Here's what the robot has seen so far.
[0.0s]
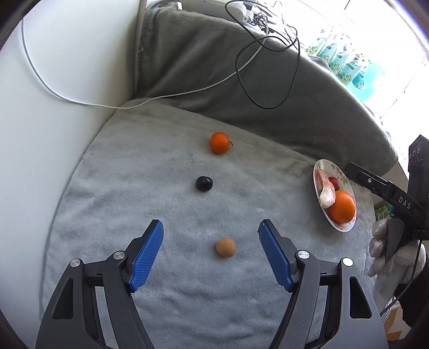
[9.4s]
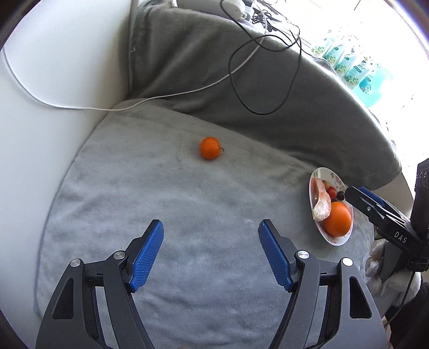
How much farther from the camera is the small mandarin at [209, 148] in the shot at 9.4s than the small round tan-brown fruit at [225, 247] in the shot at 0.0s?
0.059 m

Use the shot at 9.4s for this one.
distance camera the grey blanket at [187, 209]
0.227 m

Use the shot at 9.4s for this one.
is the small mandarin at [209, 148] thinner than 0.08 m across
yep

